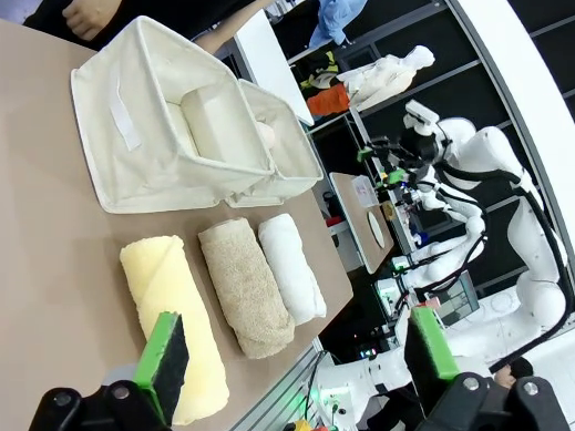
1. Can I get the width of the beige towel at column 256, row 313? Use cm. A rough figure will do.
9 cm
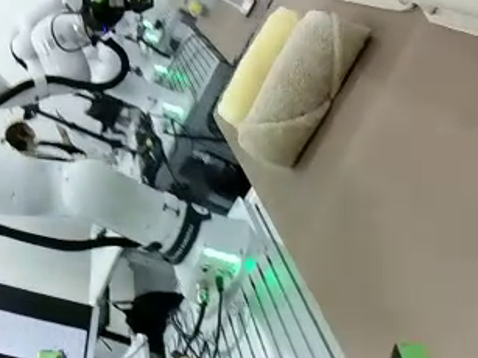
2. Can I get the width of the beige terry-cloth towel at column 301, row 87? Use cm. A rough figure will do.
9 cm
